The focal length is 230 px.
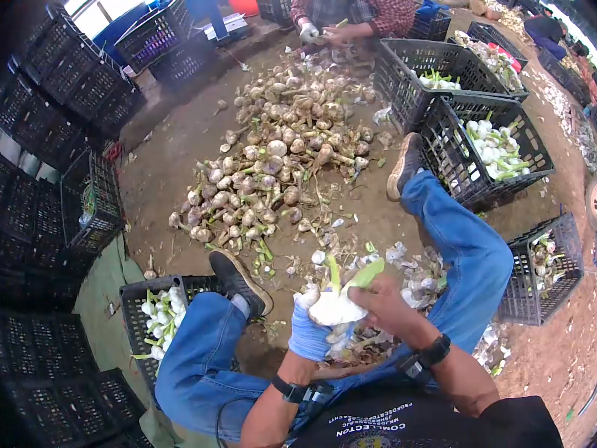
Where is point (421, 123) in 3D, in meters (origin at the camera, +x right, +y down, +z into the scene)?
(0.428, -0.362, 0.673)

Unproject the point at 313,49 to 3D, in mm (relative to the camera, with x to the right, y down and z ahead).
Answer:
(56, -909, 939)

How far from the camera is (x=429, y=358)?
0.273 m

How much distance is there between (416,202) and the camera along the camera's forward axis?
61.5 centimetres

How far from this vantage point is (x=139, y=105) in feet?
2.925

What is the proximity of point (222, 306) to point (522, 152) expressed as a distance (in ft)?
4.006

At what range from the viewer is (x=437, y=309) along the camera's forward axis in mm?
409

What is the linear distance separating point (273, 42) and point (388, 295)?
132.7cm

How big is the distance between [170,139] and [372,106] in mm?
923

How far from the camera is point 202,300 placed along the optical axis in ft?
1.796

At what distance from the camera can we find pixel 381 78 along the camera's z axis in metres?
0.747

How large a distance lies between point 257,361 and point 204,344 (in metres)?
0.359

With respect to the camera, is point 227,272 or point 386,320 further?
point 227,272

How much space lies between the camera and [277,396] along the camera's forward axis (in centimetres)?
30.8

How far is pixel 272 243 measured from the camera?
74.9cm

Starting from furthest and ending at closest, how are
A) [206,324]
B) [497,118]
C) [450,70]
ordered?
[450,70] → [497,118] → [206,324]

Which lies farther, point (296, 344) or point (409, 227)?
point (409, 227)

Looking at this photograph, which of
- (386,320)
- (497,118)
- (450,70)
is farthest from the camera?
(450,70)

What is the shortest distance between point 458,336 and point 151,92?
1619 mm

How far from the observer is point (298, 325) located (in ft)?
1.071

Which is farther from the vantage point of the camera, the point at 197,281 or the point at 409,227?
the point at 409,227

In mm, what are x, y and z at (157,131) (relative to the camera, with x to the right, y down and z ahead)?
(-743, -480, 959)

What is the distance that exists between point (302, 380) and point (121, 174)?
124.4 centimetres
